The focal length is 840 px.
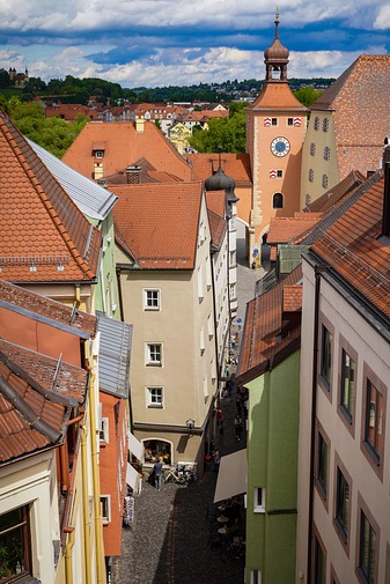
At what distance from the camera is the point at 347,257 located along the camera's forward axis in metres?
15.3

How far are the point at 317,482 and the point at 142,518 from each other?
1459 centimetres

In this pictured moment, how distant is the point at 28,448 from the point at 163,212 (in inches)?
963

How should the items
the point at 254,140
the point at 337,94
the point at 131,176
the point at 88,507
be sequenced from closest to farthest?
1. the point at 88,507
2. the point at 131,176
3. the point at 337,94
4. the point at 254,140

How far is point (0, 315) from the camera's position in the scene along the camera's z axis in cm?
1347

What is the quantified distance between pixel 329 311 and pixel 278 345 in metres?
4.23

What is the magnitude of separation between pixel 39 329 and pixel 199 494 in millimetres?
20104

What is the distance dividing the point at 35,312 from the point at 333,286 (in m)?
5.17

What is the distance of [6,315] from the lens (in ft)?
44.3

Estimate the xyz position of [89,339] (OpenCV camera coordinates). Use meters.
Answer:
(-1.79, 0.81, 14.28)

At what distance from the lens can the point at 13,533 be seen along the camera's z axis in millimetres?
9793

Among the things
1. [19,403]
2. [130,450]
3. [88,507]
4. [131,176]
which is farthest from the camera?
[131,176]

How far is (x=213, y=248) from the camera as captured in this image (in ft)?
132

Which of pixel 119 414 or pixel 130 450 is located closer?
pixel 119 414

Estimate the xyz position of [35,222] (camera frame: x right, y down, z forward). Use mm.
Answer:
(-3547, -1542, 18752)

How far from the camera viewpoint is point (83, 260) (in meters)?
18.4

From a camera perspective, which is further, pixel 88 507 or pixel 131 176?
pixel 131 176

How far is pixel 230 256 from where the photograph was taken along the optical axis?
165 feet

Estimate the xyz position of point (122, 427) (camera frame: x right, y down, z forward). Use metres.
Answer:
(-2.10, 3.90, 24.19)

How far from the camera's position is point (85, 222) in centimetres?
2244

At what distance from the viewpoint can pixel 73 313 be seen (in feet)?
49.8

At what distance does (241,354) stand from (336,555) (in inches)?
251

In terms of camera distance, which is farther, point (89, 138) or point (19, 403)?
point (89, 138)
